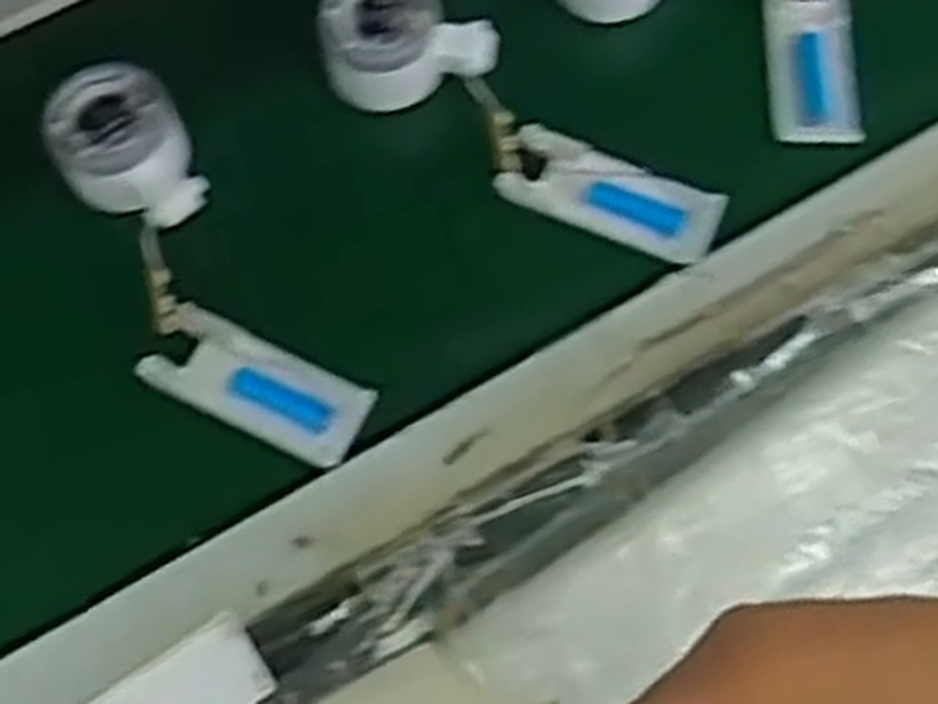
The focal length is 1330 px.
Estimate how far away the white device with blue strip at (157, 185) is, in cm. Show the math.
Edges: (60, 83), (328, 471)
Actual span ≈ 22.4 cm
Apparent span = sqrt((328 - 60)^2 + (471 - 83)^2) = 472 px
Depth = focal length * actual span / apparent span = 1330 * 22.4 / 472 = 63.1 cm
